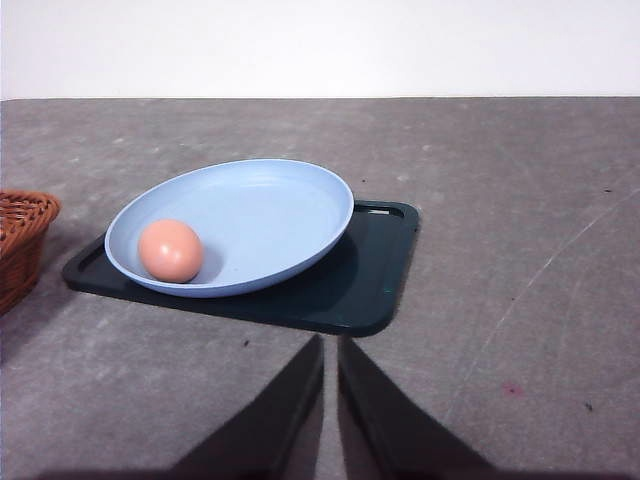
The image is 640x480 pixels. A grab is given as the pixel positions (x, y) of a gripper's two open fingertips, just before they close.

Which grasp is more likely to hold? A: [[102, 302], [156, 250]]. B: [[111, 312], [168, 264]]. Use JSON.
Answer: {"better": "B", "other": "slips"}

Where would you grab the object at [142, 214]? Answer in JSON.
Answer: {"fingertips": [[105, 281], [154, 259]]}

